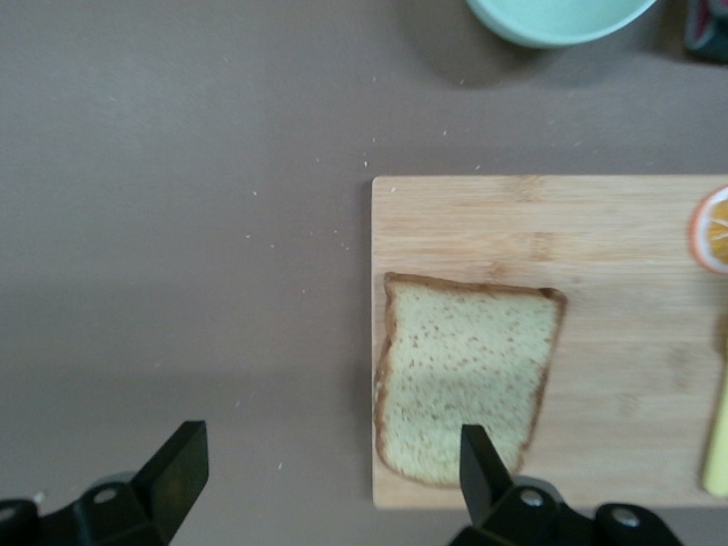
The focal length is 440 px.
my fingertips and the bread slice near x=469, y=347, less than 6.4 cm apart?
nope
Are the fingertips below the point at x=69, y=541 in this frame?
nope
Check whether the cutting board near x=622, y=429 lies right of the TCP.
yep
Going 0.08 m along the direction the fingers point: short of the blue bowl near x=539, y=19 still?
yep
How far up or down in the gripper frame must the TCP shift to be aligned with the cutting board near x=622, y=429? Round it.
7 cm down
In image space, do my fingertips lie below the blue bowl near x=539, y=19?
yep
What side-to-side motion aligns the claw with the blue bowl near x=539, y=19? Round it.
11 cm to the right
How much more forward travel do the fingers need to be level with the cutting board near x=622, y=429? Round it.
~14 cm
